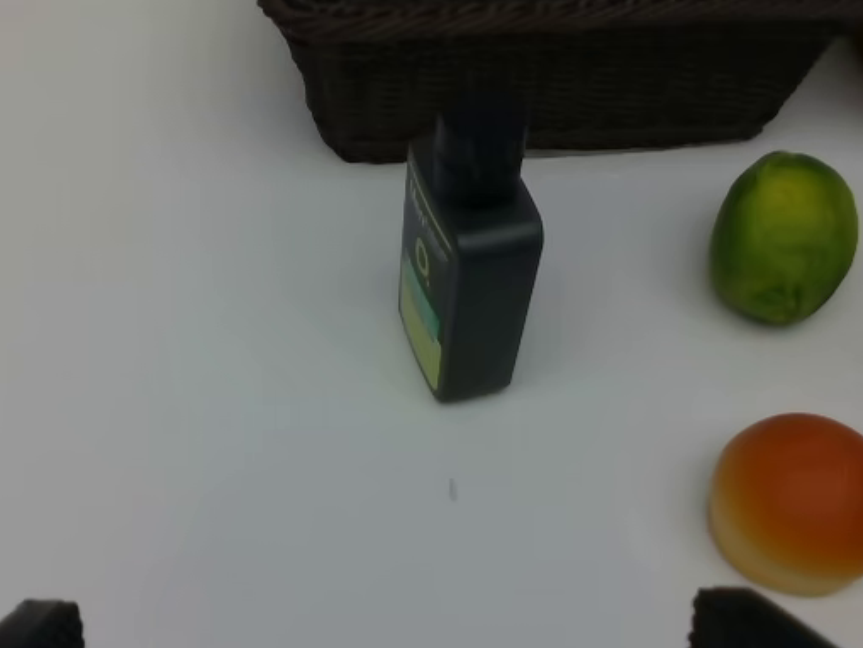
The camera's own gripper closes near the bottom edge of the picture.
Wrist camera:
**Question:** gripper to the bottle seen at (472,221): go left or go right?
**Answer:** Right.

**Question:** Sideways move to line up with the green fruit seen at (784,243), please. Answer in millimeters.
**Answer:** Right by 173 millimeters.

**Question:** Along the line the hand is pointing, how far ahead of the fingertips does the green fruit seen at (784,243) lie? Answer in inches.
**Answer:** 12.2 inches.

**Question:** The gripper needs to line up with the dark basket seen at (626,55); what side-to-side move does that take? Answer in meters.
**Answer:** Right by 0.120 meters.

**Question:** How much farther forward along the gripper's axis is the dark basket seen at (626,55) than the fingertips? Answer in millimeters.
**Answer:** 384 millimeters.

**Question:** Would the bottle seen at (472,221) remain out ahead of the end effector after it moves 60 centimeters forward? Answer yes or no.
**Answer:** No.

